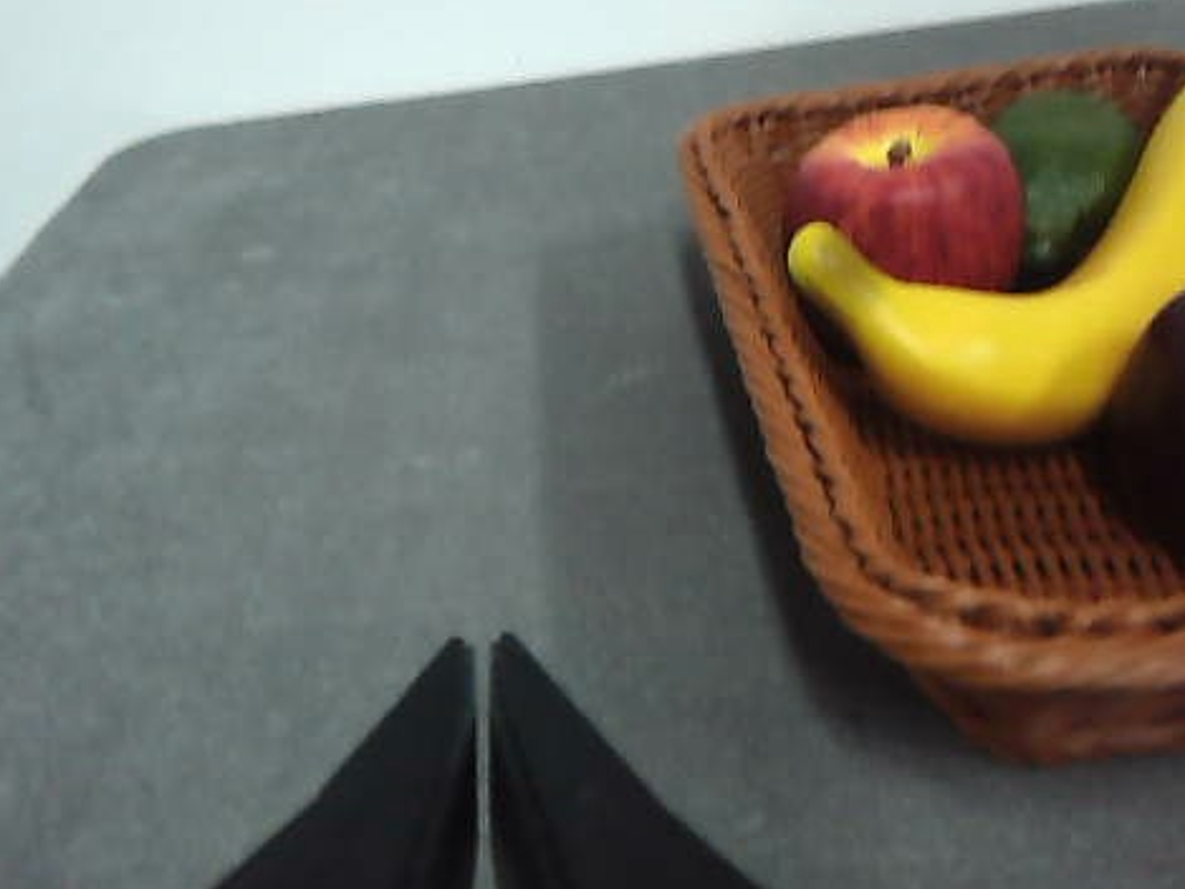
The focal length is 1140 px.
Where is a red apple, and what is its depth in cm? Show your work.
Position in the image: (915, 180)
Edge pixels: (797, 174), (1025, 206)
Size in the image = sqrt((1025 - 797)^2 + (206 - 174)^2) = 230 px
Actual size ≈ 6.5 cm
Depth = focal length * actual size / size in the image = 1140 * 6.5 / 230 = 32.2 cm
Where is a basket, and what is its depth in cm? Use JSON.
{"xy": [1052, 627], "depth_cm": 19.8}
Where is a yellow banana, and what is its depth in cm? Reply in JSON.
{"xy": [979, 367], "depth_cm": 28.9}
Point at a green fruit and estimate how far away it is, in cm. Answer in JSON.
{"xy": [1075, 142], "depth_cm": 36.2}
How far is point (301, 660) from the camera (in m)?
0.304
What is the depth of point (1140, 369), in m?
0.274
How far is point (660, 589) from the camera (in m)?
0.307
